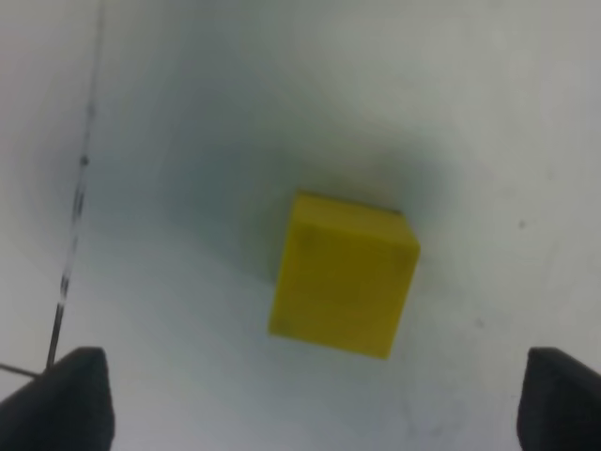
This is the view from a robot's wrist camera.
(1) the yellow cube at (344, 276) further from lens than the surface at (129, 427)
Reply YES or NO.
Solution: NO
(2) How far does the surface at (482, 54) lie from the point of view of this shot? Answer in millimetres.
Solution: About 158 mm
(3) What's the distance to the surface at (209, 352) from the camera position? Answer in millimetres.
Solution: About 188 mm
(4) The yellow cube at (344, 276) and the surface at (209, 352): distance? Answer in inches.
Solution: About 2.5 in
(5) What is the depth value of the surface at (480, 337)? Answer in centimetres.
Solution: About 17.8 cm
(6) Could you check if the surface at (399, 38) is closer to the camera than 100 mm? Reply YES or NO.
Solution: NO
